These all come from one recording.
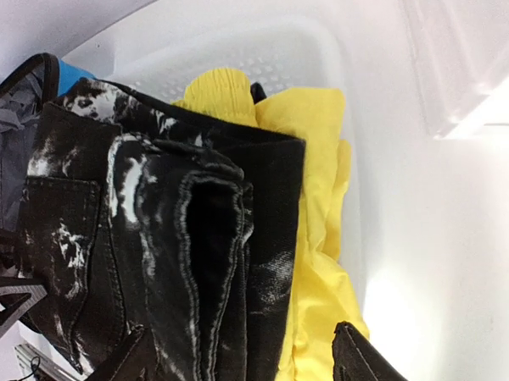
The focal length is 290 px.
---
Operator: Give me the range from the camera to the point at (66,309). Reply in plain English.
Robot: 17.8 centimetres from the camera.
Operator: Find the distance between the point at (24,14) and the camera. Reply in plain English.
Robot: Maybe 34.1 centimetres.
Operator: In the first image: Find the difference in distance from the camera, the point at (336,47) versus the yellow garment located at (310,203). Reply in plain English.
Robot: by 12.8 centimetres
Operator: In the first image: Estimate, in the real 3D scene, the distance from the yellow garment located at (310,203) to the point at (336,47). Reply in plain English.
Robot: I get 21.2 centimetres.
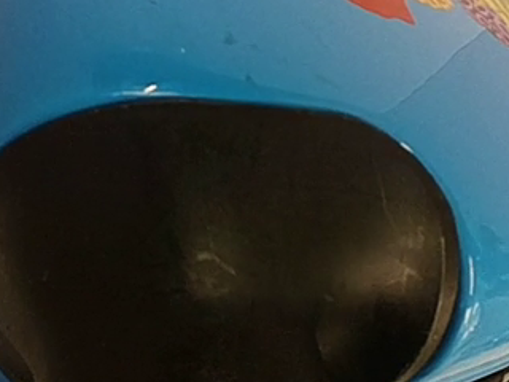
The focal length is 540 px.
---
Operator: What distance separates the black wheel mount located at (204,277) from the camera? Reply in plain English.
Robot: 6.5 centimetres.
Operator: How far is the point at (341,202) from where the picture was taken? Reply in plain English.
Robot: 7.8 centimetres, roughly.
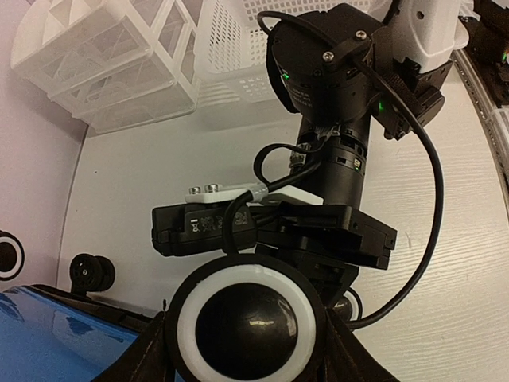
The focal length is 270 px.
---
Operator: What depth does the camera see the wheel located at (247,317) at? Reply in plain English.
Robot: I'd say 8.0 centimetres.
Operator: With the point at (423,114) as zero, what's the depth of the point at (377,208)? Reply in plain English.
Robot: It's 12.1 centimetres deeper.
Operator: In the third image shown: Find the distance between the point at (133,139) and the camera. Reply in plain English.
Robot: Roughly 44.5 centimetres.
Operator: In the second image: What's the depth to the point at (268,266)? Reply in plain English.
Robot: I'd say 6.9 centimetres.
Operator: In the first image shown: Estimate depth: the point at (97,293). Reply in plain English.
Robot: I'd say 17.4 centimetres.
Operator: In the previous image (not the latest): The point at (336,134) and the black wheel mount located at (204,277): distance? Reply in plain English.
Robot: Around 3.1 centimetres, point to point.
